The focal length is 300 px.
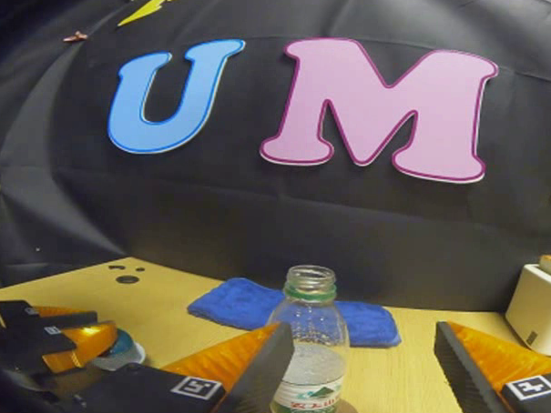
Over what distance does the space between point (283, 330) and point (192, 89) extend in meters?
0.596

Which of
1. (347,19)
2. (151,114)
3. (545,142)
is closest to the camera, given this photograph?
(545,142)

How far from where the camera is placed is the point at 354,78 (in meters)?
0.490

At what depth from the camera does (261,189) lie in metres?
0.574

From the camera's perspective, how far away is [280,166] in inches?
21.79

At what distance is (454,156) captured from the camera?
44.9 centimetres

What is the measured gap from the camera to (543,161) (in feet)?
1.300

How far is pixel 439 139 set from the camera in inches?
17.87

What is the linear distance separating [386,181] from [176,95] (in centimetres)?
49.6

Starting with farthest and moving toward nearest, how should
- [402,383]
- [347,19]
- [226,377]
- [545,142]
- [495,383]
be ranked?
[347,19], [545,142], [402,383], [226,377], [495,383]

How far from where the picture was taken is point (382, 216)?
0.508 meters

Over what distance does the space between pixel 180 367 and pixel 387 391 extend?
0.306 metres

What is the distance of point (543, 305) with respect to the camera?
0.330 m

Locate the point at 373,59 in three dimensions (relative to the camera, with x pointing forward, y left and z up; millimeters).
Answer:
(485, -161, 322)

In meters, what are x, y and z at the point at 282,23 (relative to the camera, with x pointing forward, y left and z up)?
(0.539, 0.019, 0.450)

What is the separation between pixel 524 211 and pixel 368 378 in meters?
0.446

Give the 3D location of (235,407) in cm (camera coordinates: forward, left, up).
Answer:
(7.1, 1.7, -6.6)

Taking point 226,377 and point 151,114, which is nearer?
point 226,377

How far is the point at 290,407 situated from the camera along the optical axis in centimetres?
19.6

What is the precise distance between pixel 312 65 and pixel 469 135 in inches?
12.68

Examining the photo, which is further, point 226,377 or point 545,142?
point 545,142

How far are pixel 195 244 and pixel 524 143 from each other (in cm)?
71.3

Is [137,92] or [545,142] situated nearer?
[545,142]
